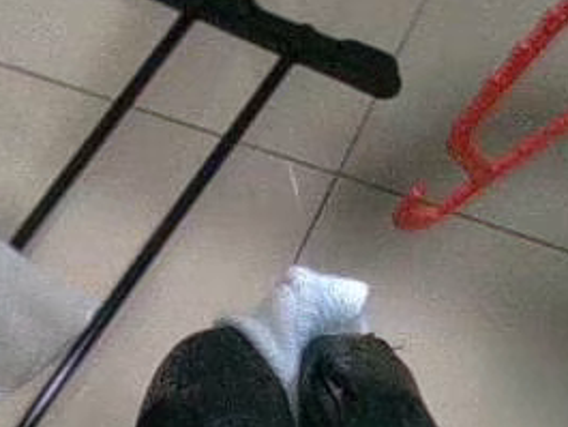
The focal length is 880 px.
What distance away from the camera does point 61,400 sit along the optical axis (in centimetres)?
85.8

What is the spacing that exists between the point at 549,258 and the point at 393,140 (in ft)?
0.677

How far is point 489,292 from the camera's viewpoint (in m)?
0.883

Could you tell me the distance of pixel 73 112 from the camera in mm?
1032

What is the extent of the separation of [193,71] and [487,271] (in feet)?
1.338

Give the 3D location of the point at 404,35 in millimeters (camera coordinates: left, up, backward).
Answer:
(-133, 199, -1033)

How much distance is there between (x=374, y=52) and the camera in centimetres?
99.4

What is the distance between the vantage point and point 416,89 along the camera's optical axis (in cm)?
99.9

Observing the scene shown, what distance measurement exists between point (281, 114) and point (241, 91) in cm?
5.8

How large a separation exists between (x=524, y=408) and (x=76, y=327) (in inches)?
17.10

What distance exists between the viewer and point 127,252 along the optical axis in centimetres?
92.8

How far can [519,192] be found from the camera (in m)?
0.929

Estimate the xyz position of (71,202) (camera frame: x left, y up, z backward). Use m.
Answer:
(0.238, 0.010, -0.962)

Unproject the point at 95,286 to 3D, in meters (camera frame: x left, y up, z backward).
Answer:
(0.202, -0.079, -0.914)

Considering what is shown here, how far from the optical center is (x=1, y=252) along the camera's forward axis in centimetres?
67.9

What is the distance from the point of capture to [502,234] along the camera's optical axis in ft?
2.984

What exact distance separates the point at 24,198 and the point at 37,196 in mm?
16
